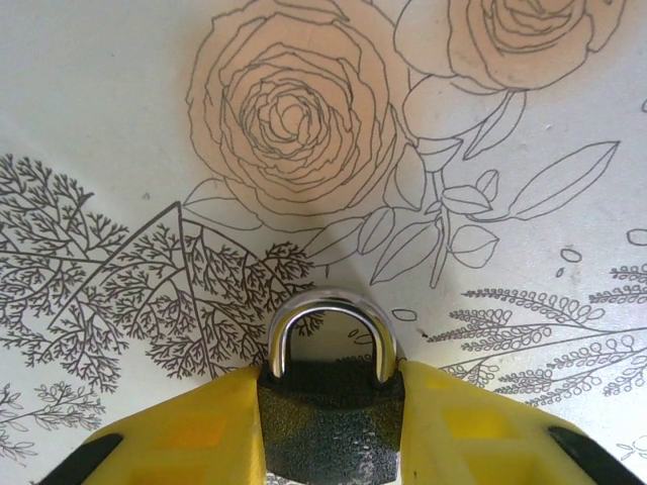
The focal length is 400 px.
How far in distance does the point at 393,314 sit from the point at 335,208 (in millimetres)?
27

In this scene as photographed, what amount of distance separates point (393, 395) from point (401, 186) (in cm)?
4.2

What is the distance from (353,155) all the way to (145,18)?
1.63 inches

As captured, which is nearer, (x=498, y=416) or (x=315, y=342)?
(x=498, y=416)

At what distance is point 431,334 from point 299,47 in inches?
2.49

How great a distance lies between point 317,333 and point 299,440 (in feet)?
0.072

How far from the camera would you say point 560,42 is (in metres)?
0.062

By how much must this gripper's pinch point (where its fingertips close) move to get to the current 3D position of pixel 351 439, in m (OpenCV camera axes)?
(0.003, 0.005, -0.015)

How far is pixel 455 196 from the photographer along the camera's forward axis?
0.241ft

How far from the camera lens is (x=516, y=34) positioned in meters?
0.062

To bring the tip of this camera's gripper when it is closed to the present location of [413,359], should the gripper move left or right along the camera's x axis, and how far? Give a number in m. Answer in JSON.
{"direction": "right", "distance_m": 0.018}

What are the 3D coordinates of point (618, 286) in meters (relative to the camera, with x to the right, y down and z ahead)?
(0.059, 0.009, 0.079)

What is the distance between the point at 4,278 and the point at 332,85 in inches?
3.35

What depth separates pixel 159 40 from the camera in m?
0.066

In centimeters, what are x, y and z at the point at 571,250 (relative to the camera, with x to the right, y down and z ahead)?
(4.8, 0.1, 7.6)

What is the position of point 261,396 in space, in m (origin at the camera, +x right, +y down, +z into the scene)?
(-0.014, 0.032, 0.081)

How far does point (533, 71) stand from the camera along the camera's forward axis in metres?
0.064

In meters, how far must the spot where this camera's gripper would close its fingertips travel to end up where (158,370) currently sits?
0.044

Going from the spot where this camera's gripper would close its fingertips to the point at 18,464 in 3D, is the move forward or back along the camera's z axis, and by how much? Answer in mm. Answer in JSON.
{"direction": "forward", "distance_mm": 23}

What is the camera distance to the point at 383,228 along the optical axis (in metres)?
0.077

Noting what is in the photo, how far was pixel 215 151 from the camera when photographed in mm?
73

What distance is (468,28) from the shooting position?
62 mm

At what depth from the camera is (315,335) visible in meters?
0.089

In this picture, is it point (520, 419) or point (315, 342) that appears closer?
point (520, 419)
